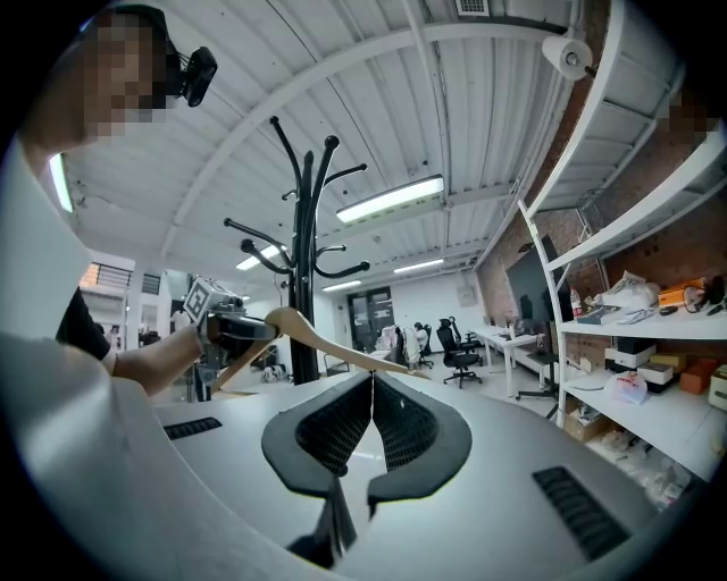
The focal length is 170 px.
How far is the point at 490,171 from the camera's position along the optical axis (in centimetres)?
169.2

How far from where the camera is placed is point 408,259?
431.7 cm

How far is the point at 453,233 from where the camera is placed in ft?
10.936

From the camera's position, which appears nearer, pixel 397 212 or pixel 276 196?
pixel 276 196

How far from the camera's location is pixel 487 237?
3.567 m

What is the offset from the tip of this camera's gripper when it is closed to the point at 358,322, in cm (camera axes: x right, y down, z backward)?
(-30.2, 88.3, -455.2)

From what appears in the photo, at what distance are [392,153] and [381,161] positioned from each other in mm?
151

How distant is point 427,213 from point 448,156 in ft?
2.816

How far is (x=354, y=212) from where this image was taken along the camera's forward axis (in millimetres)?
1821

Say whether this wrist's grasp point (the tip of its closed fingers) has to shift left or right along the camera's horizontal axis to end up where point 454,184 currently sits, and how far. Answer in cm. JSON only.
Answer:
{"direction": "right", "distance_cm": 116.3}

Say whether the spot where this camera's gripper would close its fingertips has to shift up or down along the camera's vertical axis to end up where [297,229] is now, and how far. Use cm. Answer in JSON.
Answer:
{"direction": "up", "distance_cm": 17.9}

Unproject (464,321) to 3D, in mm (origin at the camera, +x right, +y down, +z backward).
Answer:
(2621, 907, -4353)

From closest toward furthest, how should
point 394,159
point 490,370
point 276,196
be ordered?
point 394,159, point 276,196, point 490,370

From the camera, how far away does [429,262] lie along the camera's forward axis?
3.954 m

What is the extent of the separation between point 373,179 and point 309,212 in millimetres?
1954

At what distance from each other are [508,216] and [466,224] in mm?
952

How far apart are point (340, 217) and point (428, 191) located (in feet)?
3.327

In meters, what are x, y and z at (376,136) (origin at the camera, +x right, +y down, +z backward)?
(0.065, -1.435, -1.290)

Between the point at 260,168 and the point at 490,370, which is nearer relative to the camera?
the point at 260,168

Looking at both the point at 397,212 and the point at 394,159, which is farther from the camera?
the point at 397,212

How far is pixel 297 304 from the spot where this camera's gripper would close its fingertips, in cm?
24.2

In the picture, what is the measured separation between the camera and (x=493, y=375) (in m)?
2.500

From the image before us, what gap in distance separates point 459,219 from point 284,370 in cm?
553.2

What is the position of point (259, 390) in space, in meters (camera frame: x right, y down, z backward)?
(-2.428, 2.253, -3.060)

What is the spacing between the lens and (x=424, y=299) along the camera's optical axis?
4.685 meters

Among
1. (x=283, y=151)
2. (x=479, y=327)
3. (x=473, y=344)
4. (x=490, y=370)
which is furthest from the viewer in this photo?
(x=479, y=327)

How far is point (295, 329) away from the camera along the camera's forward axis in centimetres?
26.7
